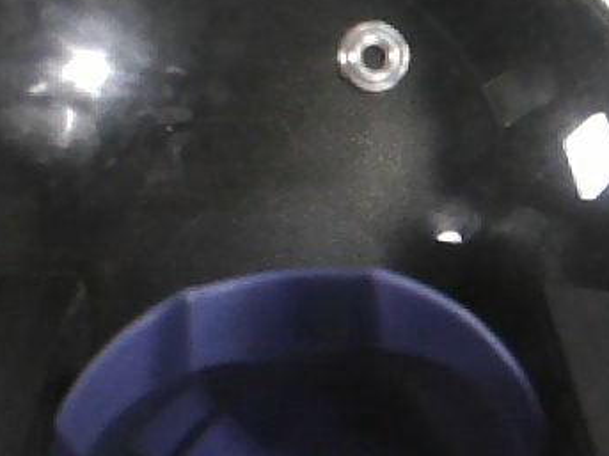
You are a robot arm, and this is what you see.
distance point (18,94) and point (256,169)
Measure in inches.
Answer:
2.3 inches.
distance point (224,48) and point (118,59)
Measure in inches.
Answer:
1.0 inches.
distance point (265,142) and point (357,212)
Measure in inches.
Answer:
1.2 inches.
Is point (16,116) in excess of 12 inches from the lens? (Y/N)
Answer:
N.
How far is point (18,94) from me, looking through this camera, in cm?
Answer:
19.6 centimeters.
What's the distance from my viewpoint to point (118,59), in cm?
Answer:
19.9 centimeters.
